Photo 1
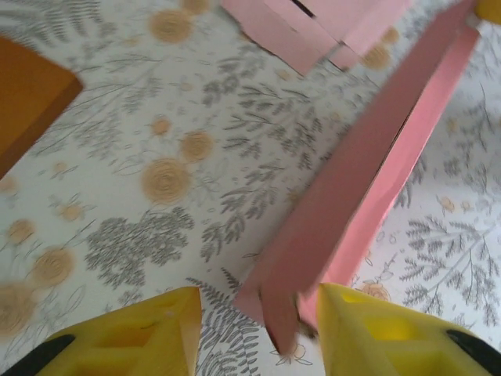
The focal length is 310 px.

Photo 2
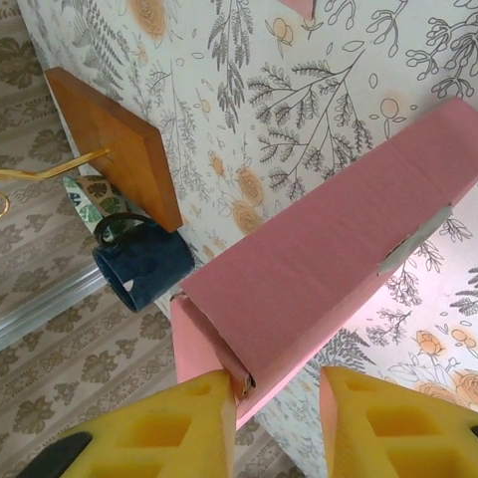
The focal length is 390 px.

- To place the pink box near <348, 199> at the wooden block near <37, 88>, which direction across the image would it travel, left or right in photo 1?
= left
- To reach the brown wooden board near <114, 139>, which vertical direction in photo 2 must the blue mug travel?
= up
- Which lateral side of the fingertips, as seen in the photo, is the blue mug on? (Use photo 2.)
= left
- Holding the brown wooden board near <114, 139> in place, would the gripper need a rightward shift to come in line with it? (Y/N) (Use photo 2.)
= N
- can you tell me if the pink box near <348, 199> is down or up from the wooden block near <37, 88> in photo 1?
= down
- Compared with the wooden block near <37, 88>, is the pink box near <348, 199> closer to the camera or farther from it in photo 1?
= closer
